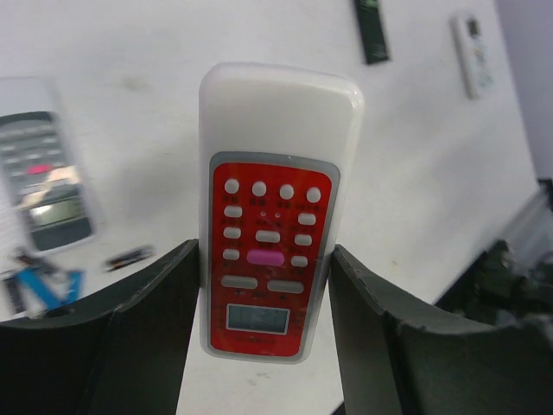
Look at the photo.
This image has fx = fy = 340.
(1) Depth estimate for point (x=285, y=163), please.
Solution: 11.6 centimetres
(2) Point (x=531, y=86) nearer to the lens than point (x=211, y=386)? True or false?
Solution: False
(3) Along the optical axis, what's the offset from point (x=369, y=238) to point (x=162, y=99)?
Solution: -13.7 centimetres
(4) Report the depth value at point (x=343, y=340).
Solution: 10.9 centimetres
